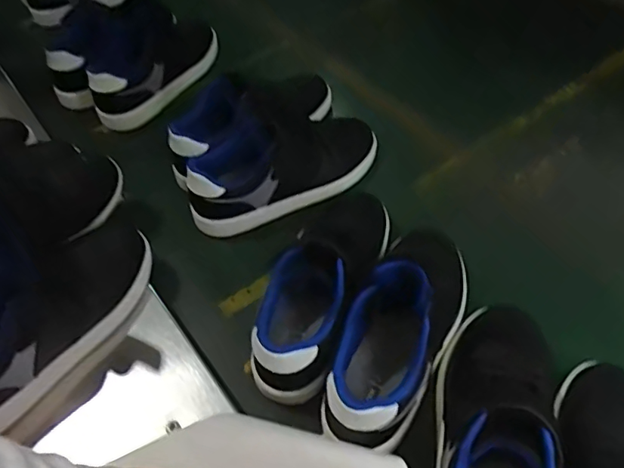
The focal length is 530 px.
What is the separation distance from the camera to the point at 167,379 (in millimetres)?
469

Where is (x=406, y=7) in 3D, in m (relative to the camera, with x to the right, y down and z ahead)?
(0.169, -0.406, 0.951)

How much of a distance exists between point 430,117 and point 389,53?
0.145 meters

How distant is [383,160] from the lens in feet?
3.444

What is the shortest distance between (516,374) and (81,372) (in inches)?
14.85

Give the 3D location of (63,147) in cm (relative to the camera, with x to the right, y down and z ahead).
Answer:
(-25.2, -8.8, 53.9)

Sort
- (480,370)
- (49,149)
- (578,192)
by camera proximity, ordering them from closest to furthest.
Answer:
1. (480,370)
2. (49,149)
3. (578,192)

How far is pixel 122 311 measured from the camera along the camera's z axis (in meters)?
0.485

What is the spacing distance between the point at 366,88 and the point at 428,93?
0.408ft

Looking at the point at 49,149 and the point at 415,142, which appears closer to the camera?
the point at 49,149

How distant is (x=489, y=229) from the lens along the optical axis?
0.771 meters

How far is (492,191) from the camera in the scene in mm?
741

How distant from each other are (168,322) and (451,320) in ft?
0.843

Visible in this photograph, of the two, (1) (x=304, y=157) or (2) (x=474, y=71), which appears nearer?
(1) (x=304, y=157)

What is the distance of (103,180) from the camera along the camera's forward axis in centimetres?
54.2

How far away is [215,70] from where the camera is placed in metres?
0.756

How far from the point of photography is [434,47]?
3.225 feet

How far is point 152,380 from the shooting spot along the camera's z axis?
467 mm

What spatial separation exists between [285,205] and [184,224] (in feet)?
0.379

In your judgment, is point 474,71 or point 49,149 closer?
point 49,149

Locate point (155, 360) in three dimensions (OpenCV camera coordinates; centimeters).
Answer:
(-14.0, 11.3, 47.4)

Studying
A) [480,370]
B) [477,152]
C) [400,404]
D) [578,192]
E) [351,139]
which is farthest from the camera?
[578,192]

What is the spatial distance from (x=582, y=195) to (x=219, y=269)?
0.547 metres
